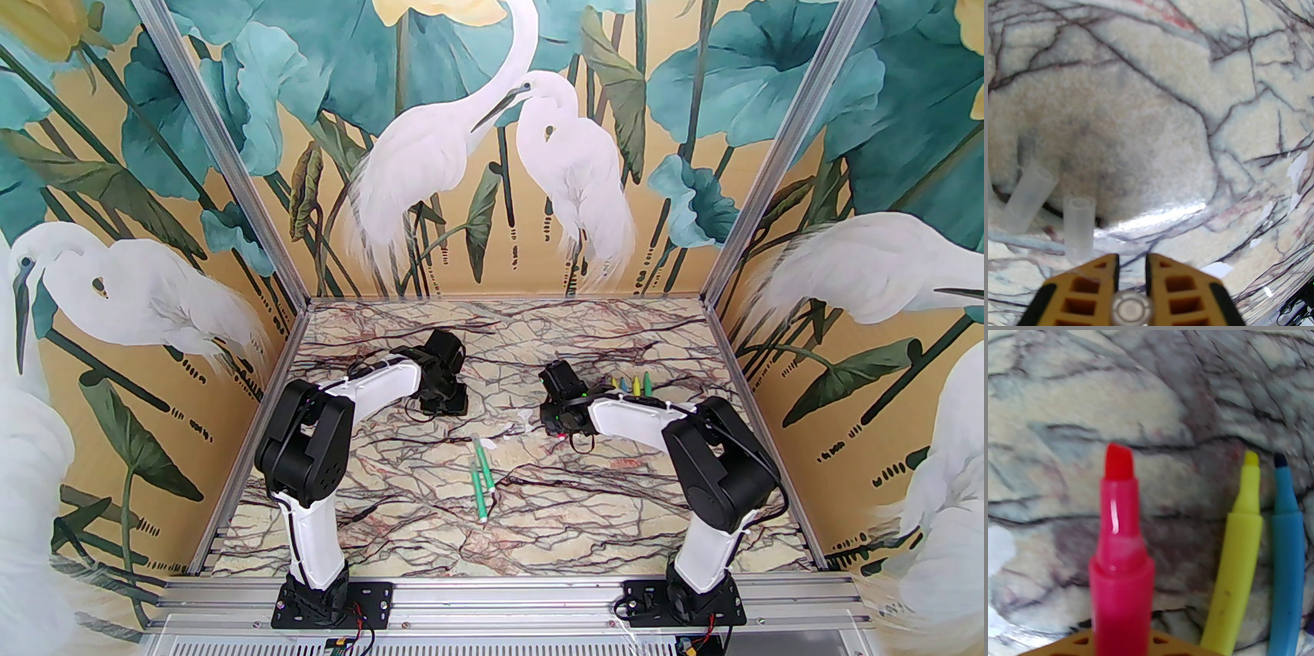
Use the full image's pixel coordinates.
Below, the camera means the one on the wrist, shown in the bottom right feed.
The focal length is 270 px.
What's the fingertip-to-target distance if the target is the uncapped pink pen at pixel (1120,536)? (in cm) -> 5.3
